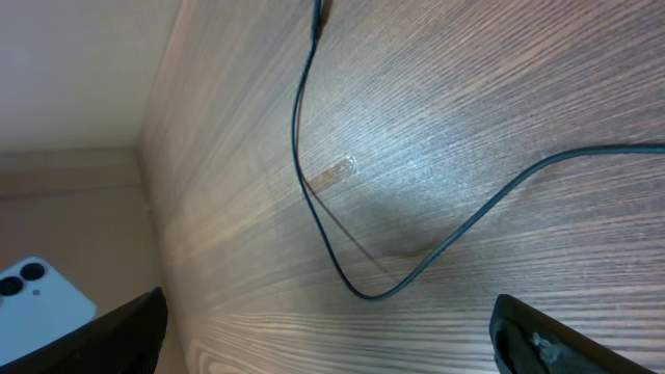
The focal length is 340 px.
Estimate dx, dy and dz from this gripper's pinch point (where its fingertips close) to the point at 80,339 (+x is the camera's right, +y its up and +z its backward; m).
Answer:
(-0.049, 0.005, 0.029)

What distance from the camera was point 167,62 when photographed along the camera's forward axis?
2.054 feet

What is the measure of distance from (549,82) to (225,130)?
399 mm

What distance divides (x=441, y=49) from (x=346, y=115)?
0.097m

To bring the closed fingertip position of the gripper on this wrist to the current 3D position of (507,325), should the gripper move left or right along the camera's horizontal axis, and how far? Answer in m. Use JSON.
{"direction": "right", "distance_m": 0.046}

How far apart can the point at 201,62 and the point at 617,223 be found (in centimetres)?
52.4

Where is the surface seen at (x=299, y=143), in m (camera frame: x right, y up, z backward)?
(-0.030, 0.043, -0.346)

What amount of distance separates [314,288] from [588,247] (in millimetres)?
255

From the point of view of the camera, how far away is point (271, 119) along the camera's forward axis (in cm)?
37.9

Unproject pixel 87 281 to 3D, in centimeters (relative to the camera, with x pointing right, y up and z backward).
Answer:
(-58.8, -23.1, -81.2)

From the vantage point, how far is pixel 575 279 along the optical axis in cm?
17.6

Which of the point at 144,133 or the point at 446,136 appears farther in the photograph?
the point at 144,133

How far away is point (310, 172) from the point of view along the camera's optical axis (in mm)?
339

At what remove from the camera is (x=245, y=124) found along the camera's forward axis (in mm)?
429

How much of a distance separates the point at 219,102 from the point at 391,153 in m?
0.313

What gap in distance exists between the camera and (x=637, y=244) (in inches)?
6.11

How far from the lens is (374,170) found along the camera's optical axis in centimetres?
27.3

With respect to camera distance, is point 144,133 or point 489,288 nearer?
point 489,288

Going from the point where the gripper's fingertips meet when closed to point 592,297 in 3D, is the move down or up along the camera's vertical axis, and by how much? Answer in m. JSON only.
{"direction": "down", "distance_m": 0.023}

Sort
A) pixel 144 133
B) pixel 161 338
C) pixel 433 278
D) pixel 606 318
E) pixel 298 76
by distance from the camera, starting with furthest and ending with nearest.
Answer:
pixel 144 133 → pixel 298 76 → pixel 433 278 → pixel 606 318 → pixel 161 338

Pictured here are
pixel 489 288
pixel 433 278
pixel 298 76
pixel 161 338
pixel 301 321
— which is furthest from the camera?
pixel 301 321

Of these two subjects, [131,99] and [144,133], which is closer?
[131,99]

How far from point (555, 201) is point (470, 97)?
0.076m

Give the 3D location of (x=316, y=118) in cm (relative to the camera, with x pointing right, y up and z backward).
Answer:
(-1.2, 6.3, -31.9)

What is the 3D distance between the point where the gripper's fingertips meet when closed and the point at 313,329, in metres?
0.309

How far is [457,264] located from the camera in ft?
0.748

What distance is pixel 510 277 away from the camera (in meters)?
0.202
